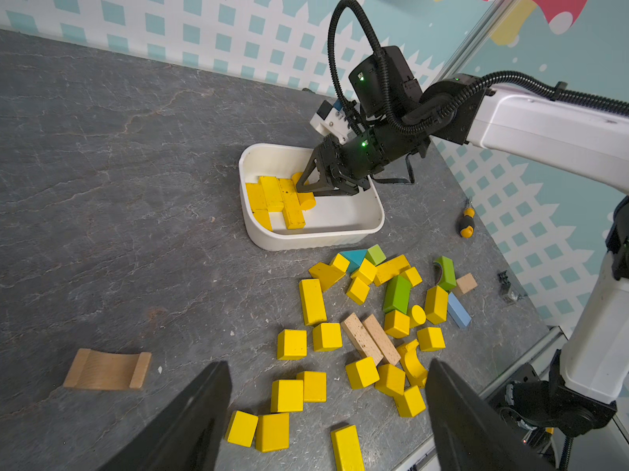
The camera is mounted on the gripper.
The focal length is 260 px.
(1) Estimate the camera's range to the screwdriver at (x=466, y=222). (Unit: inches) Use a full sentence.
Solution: The screwdriver at (x=466, y=222) is at a depth of 25.7in.
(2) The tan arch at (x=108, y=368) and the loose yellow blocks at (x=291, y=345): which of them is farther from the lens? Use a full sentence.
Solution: Seen from the camera, of the tan arch at (x=108, y=368) and the loose yellow blocks at (x=291, y=345) the further one is the loose yellow blocks.
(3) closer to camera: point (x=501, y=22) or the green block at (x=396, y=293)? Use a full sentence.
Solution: Depth-wise, of point (x=501, y=22) and the green block at (x=396, y=293), the nearer is the green block at (x=396, y=293).
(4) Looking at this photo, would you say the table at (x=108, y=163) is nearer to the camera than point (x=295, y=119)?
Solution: Yes.
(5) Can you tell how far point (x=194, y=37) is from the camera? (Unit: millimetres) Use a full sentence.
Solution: The distance between the lens and point (x=194, y=37) is 525mm.
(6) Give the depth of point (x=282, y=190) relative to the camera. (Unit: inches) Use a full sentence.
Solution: From the lens, point (x=282, y=190) is about 18.0in away.
